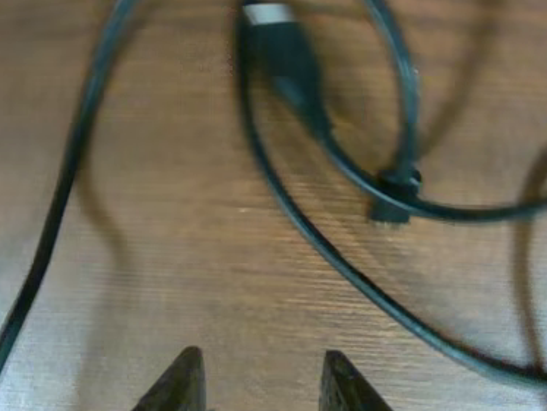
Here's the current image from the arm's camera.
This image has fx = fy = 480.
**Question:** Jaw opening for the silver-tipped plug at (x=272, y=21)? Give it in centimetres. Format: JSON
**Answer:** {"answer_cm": 1.8}

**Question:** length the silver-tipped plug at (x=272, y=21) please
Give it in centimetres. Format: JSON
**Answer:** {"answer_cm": 5.6}

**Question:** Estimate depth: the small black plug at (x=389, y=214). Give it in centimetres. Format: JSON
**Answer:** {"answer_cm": 17.7}

